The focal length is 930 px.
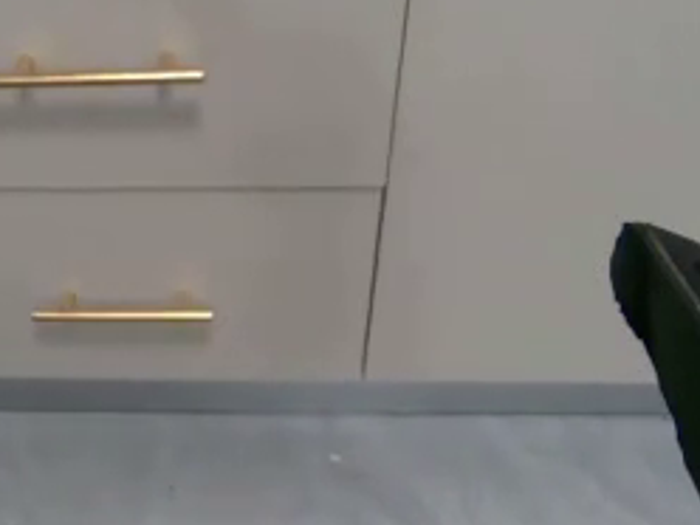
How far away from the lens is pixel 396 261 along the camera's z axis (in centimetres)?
79.1

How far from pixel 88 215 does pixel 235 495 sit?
30.0 centimetres

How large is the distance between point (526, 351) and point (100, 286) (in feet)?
1.302

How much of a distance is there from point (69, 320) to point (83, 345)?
0.178 ft

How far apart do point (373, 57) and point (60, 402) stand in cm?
48.8

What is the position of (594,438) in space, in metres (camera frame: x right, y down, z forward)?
(0.231, 0.171, 0.939)

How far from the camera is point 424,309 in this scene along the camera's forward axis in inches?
32.88

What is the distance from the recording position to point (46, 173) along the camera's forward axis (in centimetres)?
68.9

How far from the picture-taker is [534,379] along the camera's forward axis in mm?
922

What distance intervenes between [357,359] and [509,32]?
34.7cm

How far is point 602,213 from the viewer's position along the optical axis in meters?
0.779

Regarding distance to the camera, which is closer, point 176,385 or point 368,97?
point 368,97

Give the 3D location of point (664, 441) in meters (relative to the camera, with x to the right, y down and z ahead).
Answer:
(0.299, 0.174, 0.951)

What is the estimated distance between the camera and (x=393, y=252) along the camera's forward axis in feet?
2.576

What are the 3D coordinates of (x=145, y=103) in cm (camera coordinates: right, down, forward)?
(-14.9, -11.6, 65.7)

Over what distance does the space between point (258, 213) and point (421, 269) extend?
0.506ft

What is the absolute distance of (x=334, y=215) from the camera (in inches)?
29.46

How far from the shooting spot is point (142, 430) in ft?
2.912

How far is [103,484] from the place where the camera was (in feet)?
2.748

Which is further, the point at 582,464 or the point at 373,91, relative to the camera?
the point at 582,464
